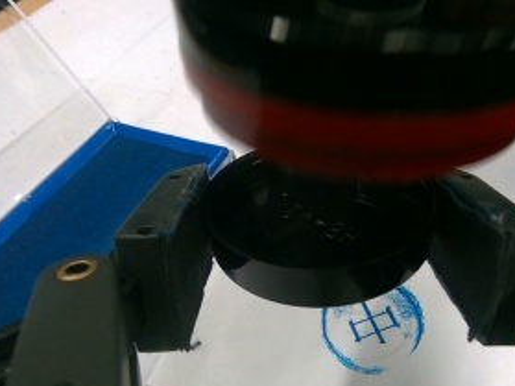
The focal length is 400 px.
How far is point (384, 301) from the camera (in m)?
0.17
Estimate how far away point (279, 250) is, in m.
0.09
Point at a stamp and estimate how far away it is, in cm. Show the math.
Position in the image: (375, 327)
Edges: (328, 348), (424, 320)
Size in pixels = √((424 - 328)² + (348 - 320)²) = 100 px
Physical size ≈ 4.0 cm
Distance = focal length · physical size / size in pixels = 400 · 4.0 / 100 = 16.0 cm
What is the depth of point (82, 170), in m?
0.22
